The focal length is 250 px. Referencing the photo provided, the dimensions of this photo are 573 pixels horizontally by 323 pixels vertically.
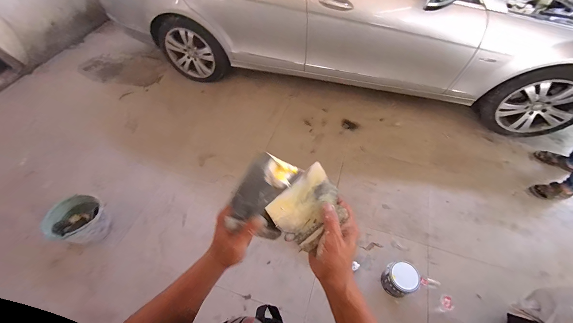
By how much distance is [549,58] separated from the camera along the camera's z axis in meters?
1.42

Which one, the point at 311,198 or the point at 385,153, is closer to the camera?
the point at 311,198

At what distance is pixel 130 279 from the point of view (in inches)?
56.89

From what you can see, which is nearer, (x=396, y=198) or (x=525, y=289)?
(x=525, y=289)

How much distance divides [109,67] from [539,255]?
3.38 meters

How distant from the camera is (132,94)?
7.349 feet

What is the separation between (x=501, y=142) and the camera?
187.3 cm

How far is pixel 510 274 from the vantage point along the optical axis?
4.091 feet

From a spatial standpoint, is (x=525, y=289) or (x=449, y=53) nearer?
(x=525, y=289)

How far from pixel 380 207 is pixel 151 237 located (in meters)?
1.44

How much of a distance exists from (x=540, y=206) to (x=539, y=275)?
581 millimetres

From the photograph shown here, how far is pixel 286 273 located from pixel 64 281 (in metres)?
1.19

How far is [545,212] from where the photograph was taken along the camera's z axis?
153.1 cm

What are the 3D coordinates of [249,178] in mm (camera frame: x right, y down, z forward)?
(-49, 23, 337)

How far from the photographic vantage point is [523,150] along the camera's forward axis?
1.81m

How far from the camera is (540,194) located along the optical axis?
1.60m

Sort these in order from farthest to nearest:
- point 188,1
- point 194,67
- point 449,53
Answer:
point 194,67, point 188,1, point 449,53

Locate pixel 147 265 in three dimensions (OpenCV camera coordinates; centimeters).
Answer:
(-82.2, 61.5, 149.5)

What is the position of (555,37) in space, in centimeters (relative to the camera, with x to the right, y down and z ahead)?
(143.4, -66.1, 134.4)

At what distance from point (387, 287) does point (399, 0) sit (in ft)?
5.60

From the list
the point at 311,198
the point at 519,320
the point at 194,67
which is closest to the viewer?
the point at 311,198

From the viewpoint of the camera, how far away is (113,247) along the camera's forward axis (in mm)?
1441

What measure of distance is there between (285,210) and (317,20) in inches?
70.68
